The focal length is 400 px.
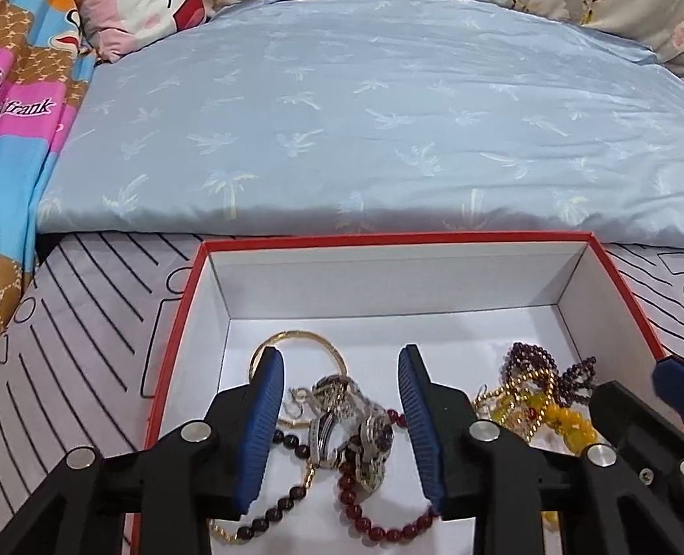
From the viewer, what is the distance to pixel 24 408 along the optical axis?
185 mm

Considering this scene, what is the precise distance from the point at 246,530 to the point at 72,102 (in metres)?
0.516

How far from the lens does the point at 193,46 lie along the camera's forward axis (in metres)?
0.574

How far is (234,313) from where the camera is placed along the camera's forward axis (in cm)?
24.0

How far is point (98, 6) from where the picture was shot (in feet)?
1.651

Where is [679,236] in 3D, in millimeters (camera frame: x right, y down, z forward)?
(314, -31, 272)

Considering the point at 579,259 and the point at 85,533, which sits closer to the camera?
the point at 85,533

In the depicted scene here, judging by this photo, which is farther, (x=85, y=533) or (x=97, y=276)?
(x=97, y=276)

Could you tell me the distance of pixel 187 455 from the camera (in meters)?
0.069

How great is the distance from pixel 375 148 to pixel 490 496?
0.301 metres

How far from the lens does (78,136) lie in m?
0.356

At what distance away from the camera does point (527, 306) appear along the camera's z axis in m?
0.249

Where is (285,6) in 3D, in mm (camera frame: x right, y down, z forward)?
(-123, -586, 714)

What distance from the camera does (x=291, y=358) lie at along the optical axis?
0.225 meters

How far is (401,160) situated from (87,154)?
0.304 m

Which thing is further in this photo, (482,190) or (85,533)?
(482,190)

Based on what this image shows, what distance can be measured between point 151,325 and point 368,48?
1.684 ft
